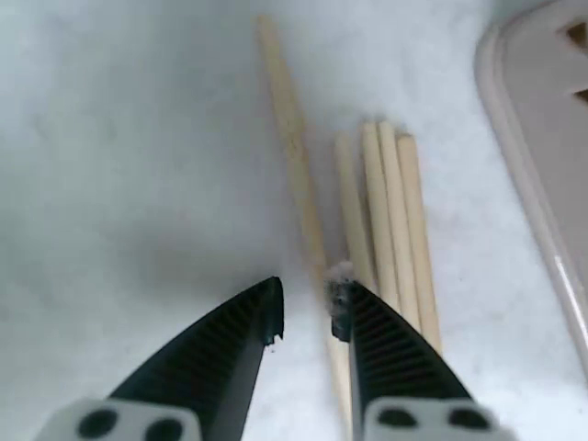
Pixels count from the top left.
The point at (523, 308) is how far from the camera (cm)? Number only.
15.0
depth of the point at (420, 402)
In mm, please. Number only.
80
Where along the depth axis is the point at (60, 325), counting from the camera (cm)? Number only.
13.0
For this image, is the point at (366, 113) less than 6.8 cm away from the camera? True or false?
False.
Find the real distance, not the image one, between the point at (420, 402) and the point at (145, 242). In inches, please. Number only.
3.6
